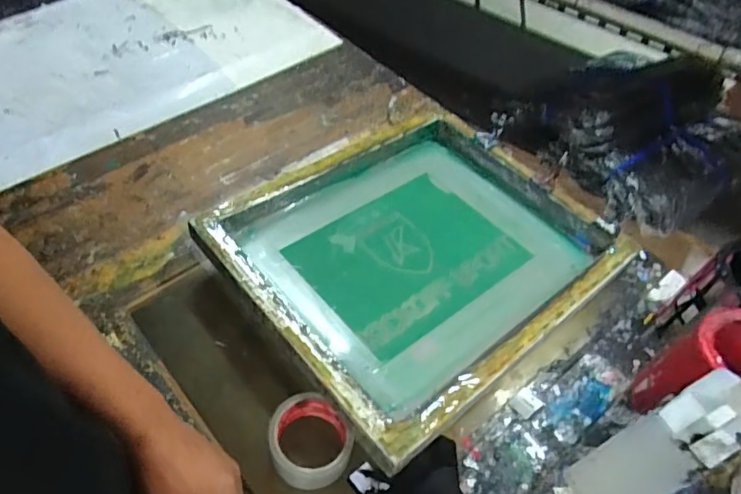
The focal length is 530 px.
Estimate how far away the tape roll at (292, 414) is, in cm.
59.0
